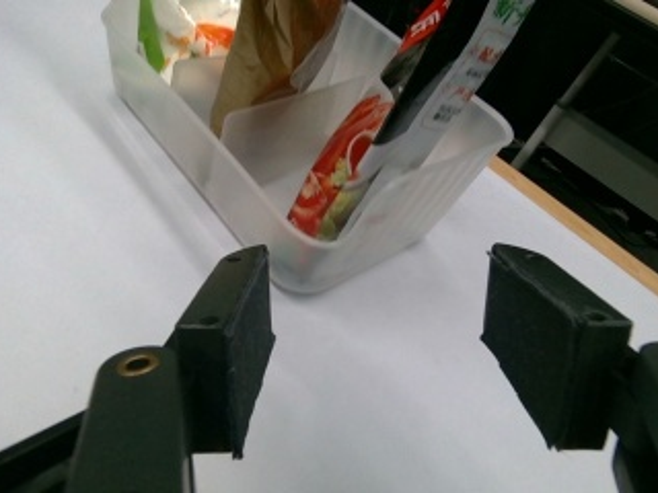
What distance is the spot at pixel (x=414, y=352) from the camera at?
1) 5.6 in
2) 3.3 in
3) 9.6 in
3) 9.6 in
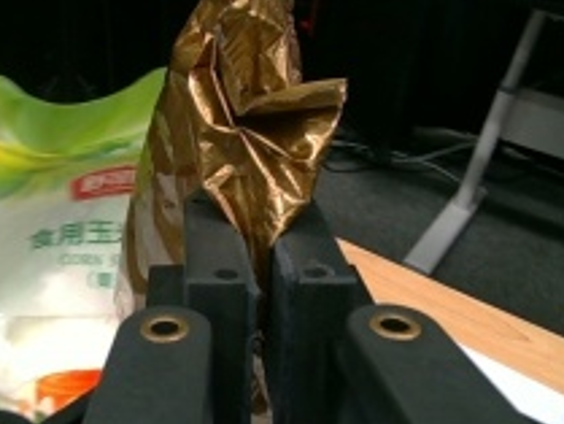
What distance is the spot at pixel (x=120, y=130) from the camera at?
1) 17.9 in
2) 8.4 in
2) 8.4 in
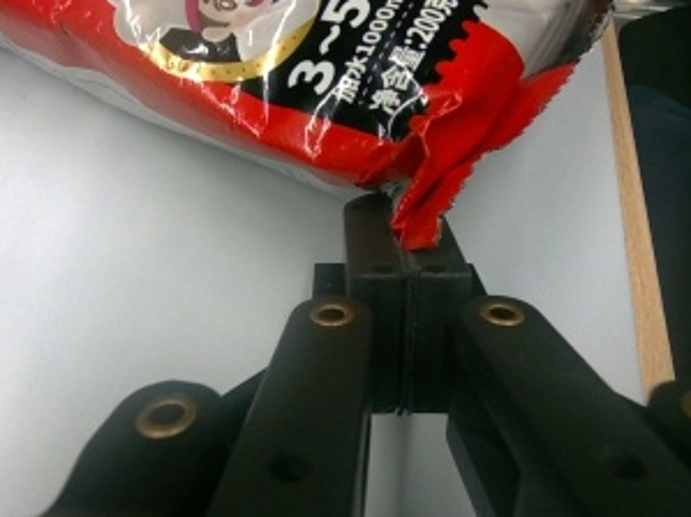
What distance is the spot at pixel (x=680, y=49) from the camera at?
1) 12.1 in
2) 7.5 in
1) 12.1 in
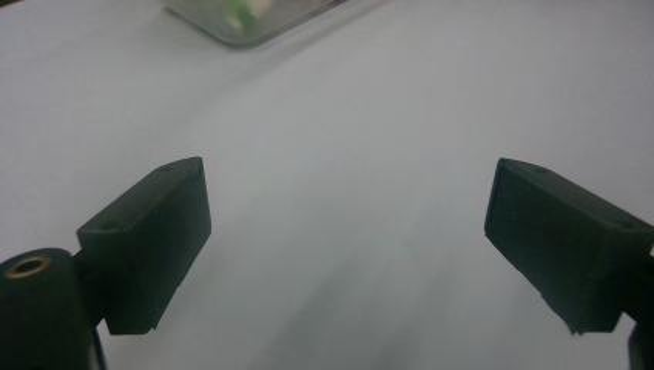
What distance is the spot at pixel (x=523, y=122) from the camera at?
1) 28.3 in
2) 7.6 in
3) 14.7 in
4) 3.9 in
2) 7.6 in
